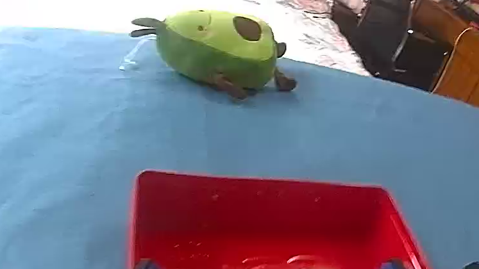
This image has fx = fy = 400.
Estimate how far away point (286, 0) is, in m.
2.106
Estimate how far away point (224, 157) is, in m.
0.453
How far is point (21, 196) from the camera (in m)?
0.324
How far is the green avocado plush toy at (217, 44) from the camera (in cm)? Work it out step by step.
Physical size ≈ 10.9 cm
Edge pixels: (201, 81), (232, 12)
Apparent size = √((232 - 201)² + (81 - 12)²) = 76 px
Depth = focal length × physical size / apparent size = 400 × 10.9 / 76 = 57.4 cm
